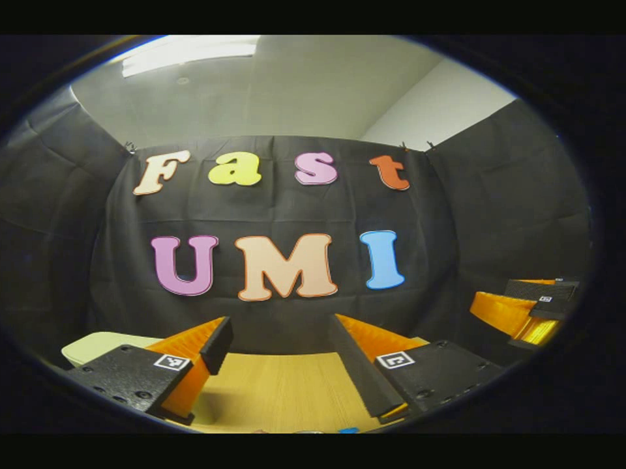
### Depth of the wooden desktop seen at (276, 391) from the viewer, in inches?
about 17.6 inches

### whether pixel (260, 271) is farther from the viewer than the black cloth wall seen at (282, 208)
no

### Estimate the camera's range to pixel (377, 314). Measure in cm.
about 71.4 centimetres

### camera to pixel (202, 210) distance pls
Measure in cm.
about 72.9 centimetres

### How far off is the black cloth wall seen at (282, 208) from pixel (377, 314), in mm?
about 599 millimetres

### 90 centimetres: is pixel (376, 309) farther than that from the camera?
no

